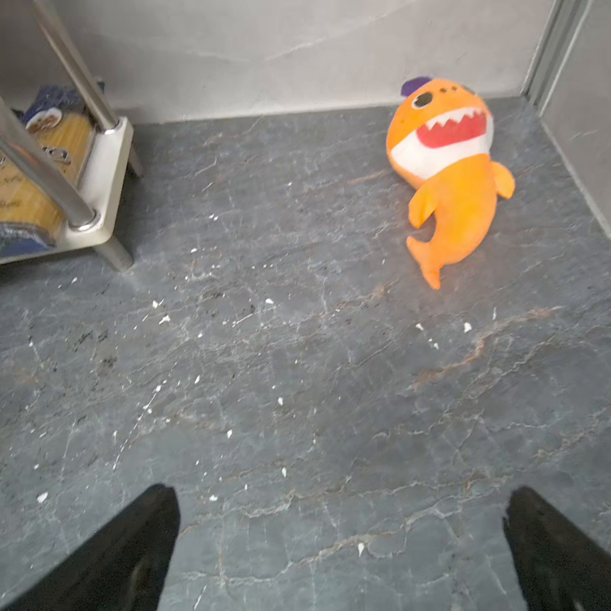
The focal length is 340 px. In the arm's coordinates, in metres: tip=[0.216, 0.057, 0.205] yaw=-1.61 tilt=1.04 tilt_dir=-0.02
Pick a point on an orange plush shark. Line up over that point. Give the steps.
Orange plush shark: pixel (439, 136)
Spot straight below the gripper: (349, 526)
Gap right in the picture ~ 0.106 m
Gap up in the picture ~ 0.331 m
Picture right, in the arm's axes = (cos(yaw), sin(yaw)) = (cos(-1.61), sin(-1.61)) = (-0.039, -0.999)
Picture up, in the arm's axes = (-sin(yaw), cos(yaw)) = (0.999, -0.039)
Move = gap right * picture right + gap up * picture up = 0.106 * (-0.039, -0.999) + 0.331 * (0.999, -0.039) = (0.327, -0.119) m
New position = tip + move = (0.216, 0.057) + (0.327, -0.119) = (0.543, -0.062) m
Distance to move = sqrt(0.327**2 + (-0.119)**2) = 0.348 m
Lined up before the move (within 0.02 m)? 0.348 >= 0.02, so no
